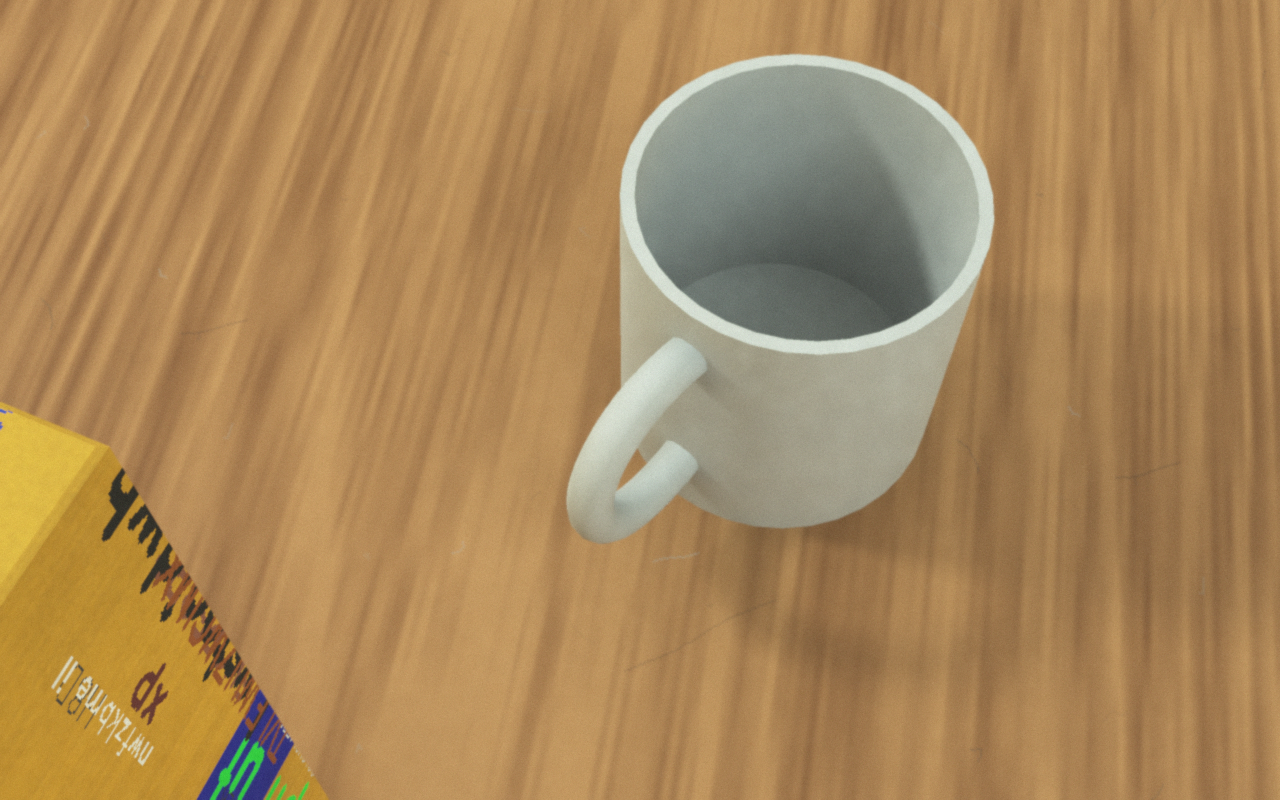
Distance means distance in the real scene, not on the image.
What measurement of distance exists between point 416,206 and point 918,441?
5.89 inches

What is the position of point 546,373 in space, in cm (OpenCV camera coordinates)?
(-2.4, -0.7, 39.0)

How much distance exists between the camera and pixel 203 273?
40.4cm

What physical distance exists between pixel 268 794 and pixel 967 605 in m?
0.183

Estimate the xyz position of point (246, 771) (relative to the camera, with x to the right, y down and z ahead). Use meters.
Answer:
(-0.057, 0.054, 0.223)

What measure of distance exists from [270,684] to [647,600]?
8.8cm

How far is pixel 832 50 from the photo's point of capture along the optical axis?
17.52 inches

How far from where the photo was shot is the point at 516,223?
0.413 m

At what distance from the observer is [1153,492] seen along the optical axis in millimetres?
374

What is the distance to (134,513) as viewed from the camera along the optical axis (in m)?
0.163

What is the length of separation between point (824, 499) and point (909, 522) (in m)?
0.026

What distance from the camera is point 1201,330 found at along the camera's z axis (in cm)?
39.8

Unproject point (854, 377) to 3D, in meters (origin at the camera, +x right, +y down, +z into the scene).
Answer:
(0.043, -0.005, 0.309)

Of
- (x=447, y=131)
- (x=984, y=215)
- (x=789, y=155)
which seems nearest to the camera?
(x=984, y=215)

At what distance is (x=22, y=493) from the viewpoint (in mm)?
150

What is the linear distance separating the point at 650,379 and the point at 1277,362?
18.3 cm

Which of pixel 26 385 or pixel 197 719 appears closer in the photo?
pixel 197 719

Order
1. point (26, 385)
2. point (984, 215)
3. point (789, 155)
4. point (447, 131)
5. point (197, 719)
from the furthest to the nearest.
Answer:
point (447, 131) → point (26, 385) → point (789, 155) → point (984, 215) → point (197, 719)

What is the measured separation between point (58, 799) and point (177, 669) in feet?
0.073

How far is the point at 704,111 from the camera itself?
0.340 meters

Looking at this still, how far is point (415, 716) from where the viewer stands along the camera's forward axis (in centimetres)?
34.5

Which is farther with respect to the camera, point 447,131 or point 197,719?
point 447,131

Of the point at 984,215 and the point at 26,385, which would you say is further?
the point at 26,385
